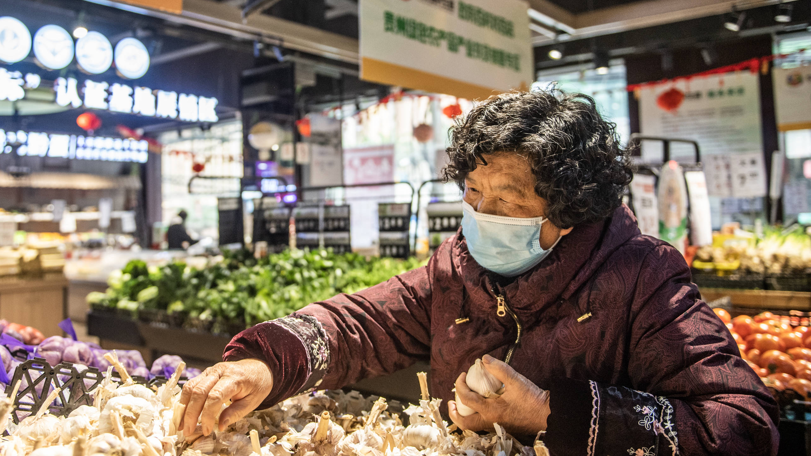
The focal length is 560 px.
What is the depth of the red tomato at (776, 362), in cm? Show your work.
Edges: (758, 363), (795, 368)
Real size ≈ 13.4 cm
Apparent size = √((795 − 758)² + (368 − 363)²) = 37 px
Distance from the camera = focal length × real size ÷ apparent size = 560 × 13.4 ÷ 37 = 202.8 cm
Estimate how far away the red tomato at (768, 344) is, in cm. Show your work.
Edges: (754, 343), (778, 343)
Real size ≈ 9.7 cm
Apparent size = 778 − 754 = 24 px
Distance from the camera = focal length × real size ÷ apparent size = 560 × 9.7 ÷ 24 = 226.3 cm
